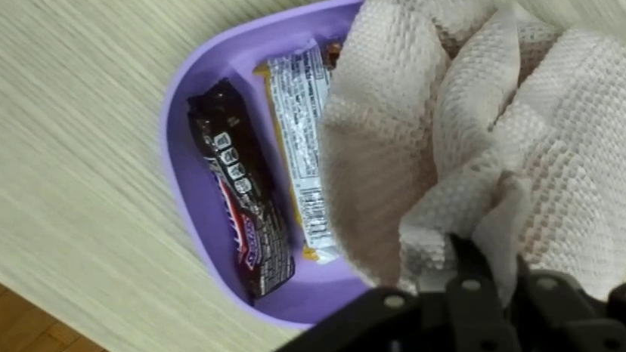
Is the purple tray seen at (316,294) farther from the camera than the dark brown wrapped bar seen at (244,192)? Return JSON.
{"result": true}
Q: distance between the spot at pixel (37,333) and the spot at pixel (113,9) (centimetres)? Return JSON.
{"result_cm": 117.8}
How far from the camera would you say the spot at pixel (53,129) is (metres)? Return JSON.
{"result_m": 0.318}
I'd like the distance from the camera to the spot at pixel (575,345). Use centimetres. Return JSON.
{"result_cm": 9.1}
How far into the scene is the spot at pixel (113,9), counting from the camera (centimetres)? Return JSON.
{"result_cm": 29.4}
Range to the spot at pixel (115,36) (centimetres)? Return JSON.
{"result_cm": 29.9}
